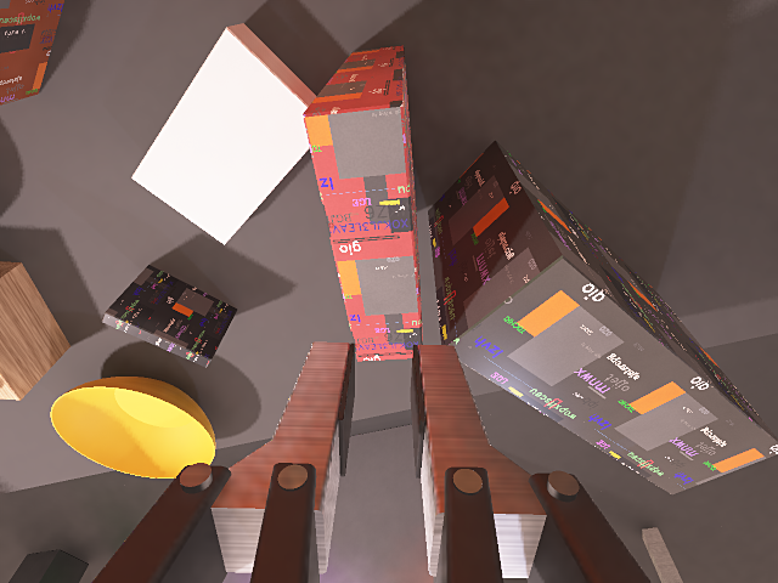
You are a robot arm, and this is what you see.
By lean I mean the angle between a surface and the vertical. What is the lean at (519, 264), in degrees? About 0°.
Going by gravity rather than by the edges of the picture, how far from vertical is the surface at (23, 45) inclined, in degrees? About 0°.
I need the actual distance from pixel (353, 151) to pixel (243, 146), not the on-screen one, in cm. About 15.6cm.
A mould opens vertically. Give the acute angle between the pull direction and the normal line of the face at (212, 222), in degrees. About 0°.
